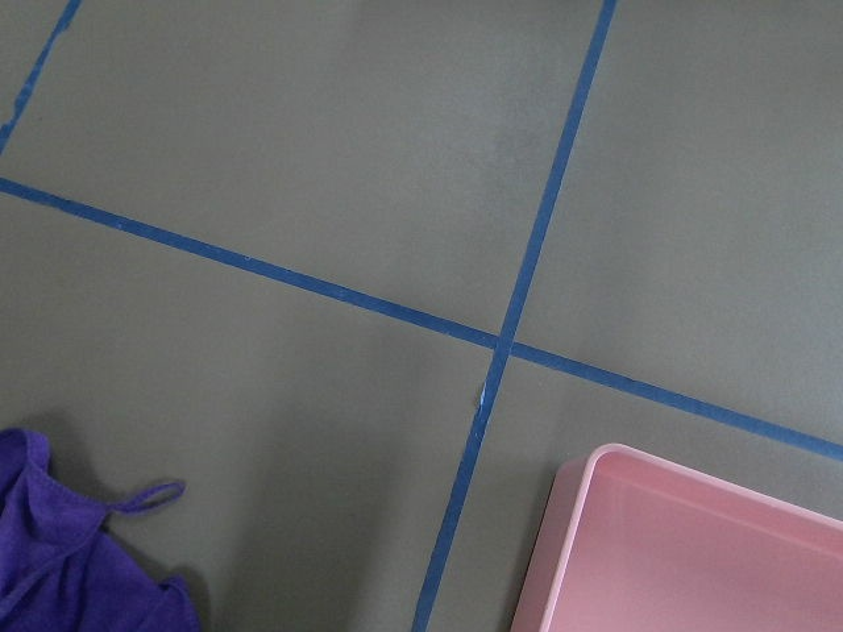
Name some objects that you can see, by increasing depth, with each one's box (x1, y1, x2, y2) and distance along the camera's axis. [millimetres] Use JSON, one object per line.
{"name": "purple cloth", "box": [0, 429, 199, 632], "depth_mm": 375}
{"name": "pink plastic bin", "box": [511, 445, 843, 632], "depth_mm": 394}

